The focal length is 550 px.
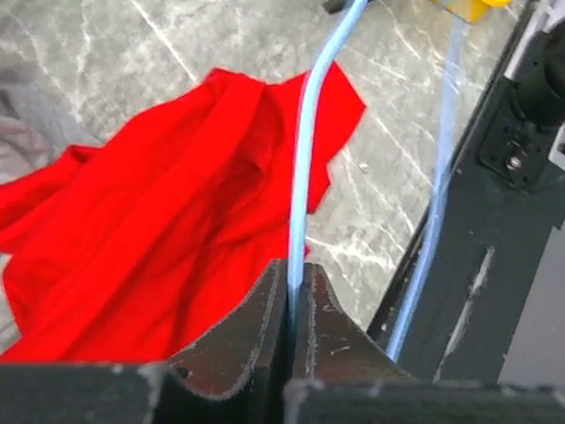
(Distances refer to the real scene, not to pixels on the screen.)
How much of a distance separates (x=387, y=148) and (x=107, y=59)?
0.912 feet

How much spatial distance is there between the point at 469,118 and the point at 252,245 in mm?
279

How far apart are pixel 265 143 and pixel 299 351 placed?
37.4 cm

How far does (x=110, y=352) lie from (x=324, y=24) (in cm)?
38.3

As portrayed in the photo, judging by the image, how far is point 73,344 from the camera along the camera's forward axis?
1.210 feet

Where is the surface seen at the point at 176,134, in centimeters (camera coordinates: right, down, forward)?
(-7.2, -5.3, 37.7)

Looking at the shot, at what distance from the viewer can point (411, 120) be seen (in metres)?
0.55

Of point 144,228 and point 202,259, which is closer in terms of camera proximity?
point 144,228

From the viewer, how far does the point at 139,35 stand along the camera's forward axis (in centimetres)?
52.9

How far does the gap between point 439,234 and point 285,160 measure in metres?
0.17

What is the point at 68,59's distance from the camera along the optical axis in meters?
0.51

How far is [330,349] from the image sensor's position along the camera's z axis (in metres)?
0.09

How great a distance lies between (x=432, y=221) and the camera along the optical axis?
20.38 inches

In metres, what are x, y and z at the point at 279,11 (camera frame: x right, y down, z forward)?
(-0.003, -0.207, 0.563)

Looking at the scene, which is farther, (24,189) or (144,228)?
(24,189)

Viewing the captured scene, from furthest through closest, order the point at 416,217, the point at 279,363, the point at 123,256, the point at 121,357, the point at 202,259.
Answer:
the point at 416,217 → the point at 202,259 → the point at 121,357 → the point at 123,256 → the point at 279,363

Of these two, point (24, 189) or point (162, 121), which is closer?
point (162, 121)

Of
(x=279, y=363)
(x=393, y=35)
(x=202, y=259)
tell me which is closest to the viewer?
(x=279, y=363)

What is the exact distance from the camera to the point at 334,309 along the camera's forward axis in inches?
4.15

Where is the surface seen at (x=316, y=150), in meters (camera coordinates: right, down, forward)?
(0.032, -0.057, 0.510)

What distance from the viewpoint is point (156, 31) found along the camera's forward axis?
0.53 metres

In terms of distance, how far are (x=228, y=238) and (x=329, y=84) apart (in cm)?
20.2

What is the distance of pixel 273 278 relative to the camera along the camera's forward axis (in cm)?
12.7
